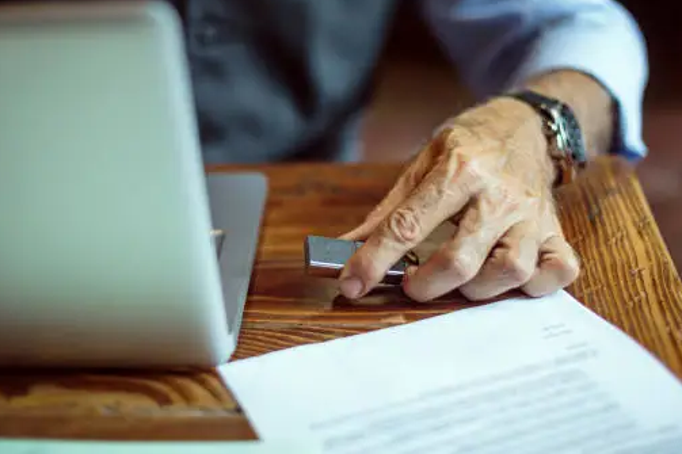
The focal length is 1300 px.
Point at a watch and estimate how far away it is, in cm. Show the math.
Position in the image: (559, 134)
Edges: (536, 92), (576, 174)
Size in the image = √((576 − 536)² + (174 − 92)²) = 91 px
Real size ≈ 5.1 cm
Depth = focal length × real size / size in the image = 1300 × 5.1 / 91 = 72.9 cm
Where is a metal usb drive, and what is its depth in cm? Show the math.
Position in the image: (338, 256)
Edges: (304, 252), (416, 264)
Size in the image = √((416 − 304)² + (264 − 252)²) = 113 px
Real size ≈ 5.4 cm
Depth = focal length × real size / size in the image = 1300 × 5.4 / 113 = 62.1 cm
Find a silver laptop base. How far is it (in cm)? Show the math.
Position in the image: (236, 233)
Edges: (235, 336), (237, 172)
Size in the image = √((237 − 235)² + (336 − 172)²) = 164 px
Real size ≈ 8.9 cm
Depth = focal length × real size / size in the image = 1300 × 8.9 / 164 = 70.5 cm
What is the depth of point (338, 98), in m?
0.966
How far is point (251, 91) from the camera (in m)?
0.935
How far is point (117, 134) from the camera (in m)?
0.495
